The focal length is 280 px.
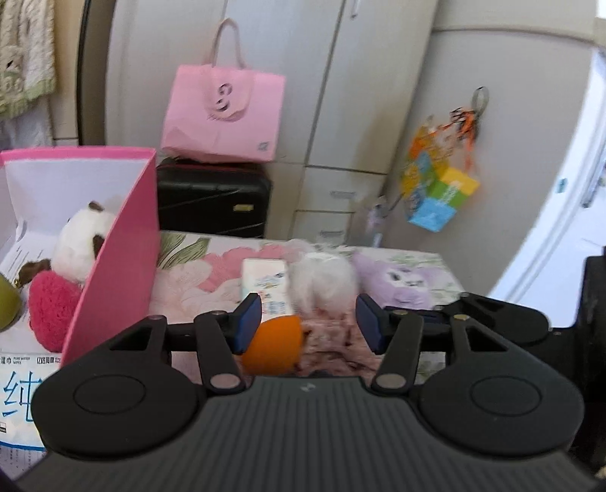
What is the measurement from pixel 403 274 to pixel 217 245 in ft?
0.650

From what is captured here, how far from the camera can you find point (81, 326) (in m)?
0.081

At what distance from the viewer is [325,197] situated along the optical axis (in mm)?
1069

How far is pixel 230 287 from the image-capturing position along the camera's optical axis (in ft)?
0.841

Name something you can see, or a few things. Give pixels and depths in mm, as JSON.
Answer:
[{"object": "purple plush", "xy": [393, 278], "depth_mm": 264}, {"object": "pink tote bag", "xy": [222, 116], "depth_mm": 681}, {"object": "pink box", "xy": [114, 264], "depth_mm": 126}, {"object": "white plush", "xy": [81, 242], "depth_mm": 162}, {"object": "colourful bag", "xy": [438, 189], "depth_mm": 640}, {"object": "orange soft ball", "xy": [272, 348], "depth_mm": 175}]

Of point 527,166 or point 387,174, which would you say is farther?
point 387,174

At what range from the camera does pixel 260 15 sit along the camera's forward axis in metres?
0.628

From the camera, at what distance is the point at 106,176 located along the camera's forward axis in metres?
0.207

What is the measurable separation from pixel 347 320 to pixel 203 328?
15.2 cm

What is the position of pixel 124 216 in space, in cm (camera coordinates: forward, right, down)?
(14.3, -10.7, -1.0)

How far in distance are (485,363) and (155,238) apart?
0.263 meters

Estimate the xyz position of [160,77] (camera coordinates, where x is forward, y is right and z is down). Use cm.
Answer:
(65.9, -43.0, -46.5)

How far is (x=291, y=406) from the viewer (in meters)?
0.053

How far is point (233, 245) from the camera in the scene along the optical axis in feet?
1.001

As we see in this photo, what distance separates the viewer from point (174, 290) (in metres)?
0.234

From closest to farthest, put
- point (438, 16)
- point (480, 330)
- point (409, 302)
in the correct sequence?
point (480, 330), point (409, 302), point (438, 16)

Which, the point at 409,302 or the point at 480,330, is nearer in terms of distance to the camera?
the point at 480,330

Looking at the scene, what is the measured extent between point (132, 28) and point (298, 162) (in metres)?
0.725
